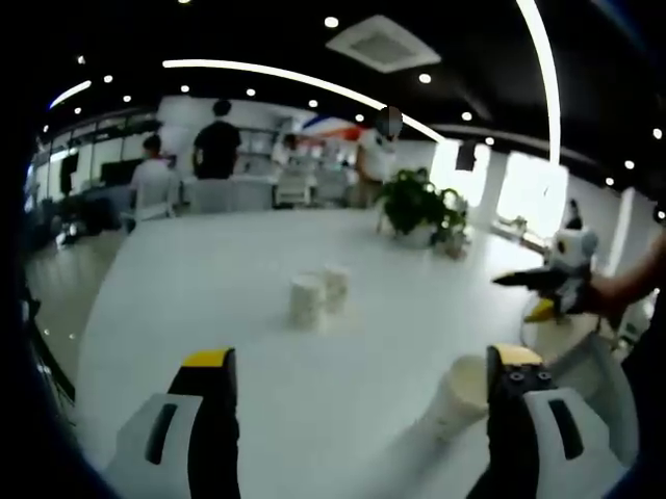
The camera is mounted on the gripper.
**does the white table at pixel x=207, y=291 sit closer to the lens than the potted plant at pixel x=416, y=205 does
Reply YES or NO.**
YES

**How much distance separates the camera from the spot at pixel x=355, y=303?**
It's about 45.0 cm away.

**Is the distance from the camera to the spot at pixel x=362, y=265 smaller than the distance from the camera to the spot at pixel x=328, y=190? Reply YES or NO.**
YES

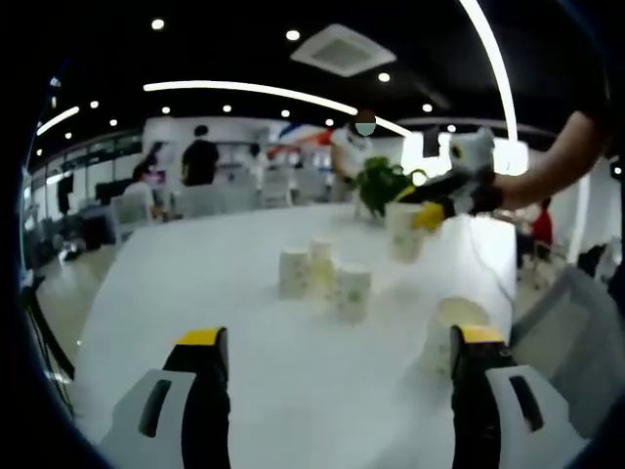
**does the table at pixel x=195, y=283 sit closer to the lens than the potted plant at pixel x=379, y=181 does
Reply YES or NO.**
YES

**How much distance separates the camera from the lone cup at pixel x=442, y=344?**
It's about 17.4 cm away.

**Is the distance from the camera to the spot at pixel x=419, y=385 smaller than the distance from the camera to the spot at pixel x=407, y=209? Reply YES or NO.**
YES

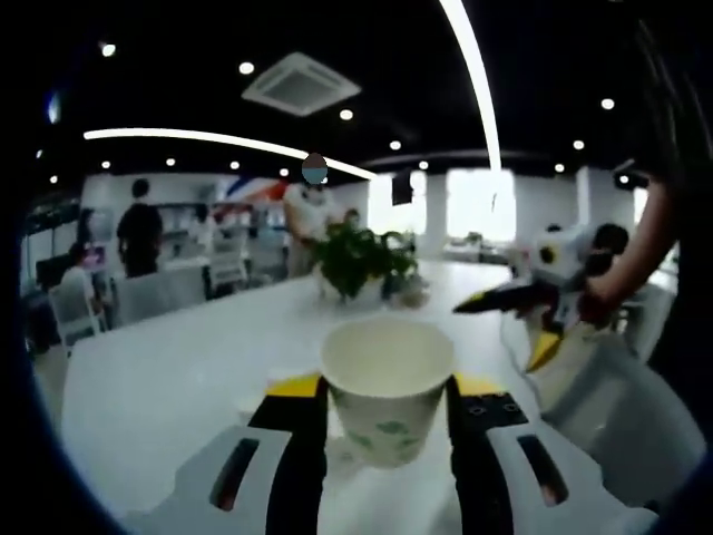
**does the spot at pixel x=386, y=215 sit closer to the lens than the plant at pixel x=360, y=259 does
Reply YES or NO.**
NO

**How much distance separates the camera from the spot at pixel x=482, y=293?**
It's about 31.5 cm away.

**Is the distance from the camera to the spot at pixel x=186, y=205 smaller than the distance from the camera to the spot at pixel x=193, y=308? Reply YES or NO.**
NO

